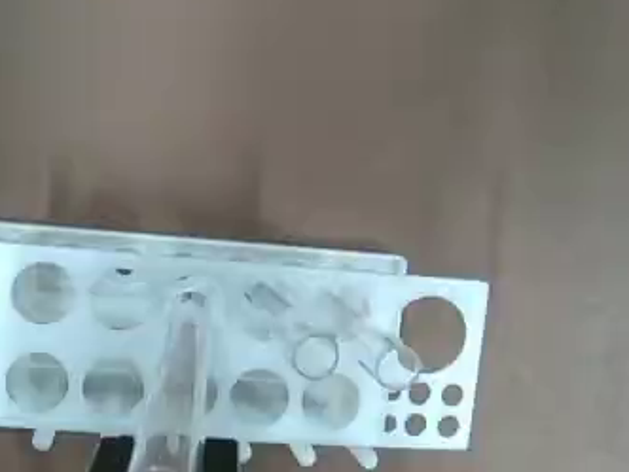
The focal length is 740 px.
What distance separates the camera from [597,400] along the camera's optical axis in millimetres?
424

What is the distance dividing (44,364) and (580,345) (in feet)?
0.942

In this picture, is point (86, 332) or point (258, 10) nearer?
point (86, 332)

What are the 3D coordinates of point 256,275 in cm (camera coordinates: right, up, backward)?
(-2.2, -1.5, -27.6)

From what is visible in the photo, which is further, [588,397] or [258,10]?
[588,397]

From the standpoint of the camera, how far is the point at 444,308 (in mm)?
397

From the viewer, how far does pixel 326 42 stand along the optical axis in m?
0.372

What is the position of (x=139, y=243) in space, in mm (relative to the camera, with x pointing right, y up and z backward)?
(-86, -4, -352)

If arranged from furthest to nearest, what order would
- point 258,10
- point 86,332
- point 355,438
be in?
point 258,10
point 355,438
point 86,332

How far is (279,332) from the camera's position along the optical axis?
10.96 inches

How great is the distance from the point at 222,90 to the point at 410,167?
0.104 meters

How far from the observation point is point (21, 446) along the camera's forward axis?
1.154 ft

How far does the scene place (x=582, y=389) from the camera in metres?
0.421

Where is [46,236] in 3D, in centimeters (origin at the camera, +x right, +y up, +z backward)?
(-12.7, 0.0, -33.6)

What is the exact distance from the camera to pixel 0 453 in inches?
13.76

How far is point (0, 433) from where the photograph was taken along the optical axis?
1.144 feet

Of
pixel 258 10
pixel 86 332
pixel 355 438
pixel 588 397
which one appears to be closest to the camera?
pixel 86 332

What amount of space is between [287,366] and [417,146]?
0.514 feet

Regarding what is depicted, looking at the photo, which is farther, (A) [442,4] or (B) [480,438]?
(B) [480,438]

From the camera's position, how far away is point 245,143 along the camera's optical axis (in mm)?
366

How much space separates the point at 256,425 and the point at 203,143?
0.147m

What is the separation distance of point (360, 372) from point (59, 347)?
0.114m

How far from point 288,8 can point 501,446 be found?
10.11 inches
